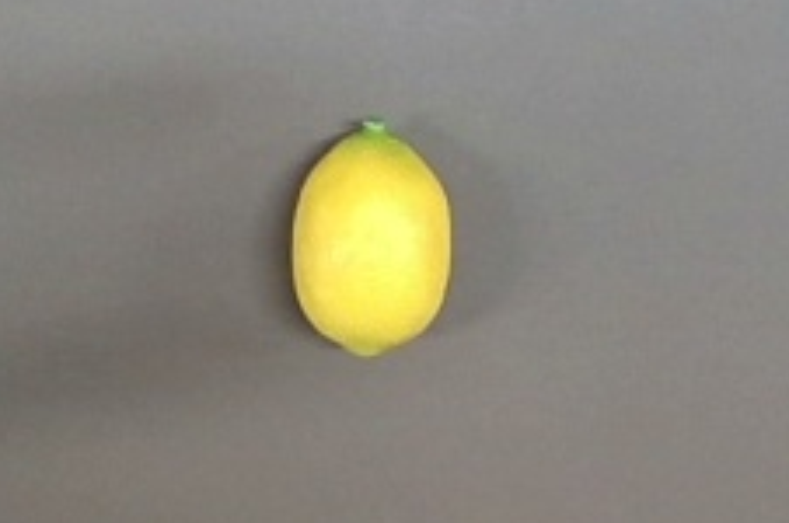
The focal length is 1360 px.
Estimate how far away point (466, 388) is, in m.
0.58
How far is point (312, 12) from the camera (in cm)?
54.4
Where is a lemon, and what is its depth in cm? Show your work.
Position in the image: (375, 203)
Endpoints: (371, 120), (371, 353)
Size in the image = 353 - 120 = 233 px
True size ≈ 9.1 cm
Distance = focal length * true size / size in the image = 1360 * 9.1 / 233 = 53.1 cm
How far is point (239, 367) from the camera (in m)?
0.57
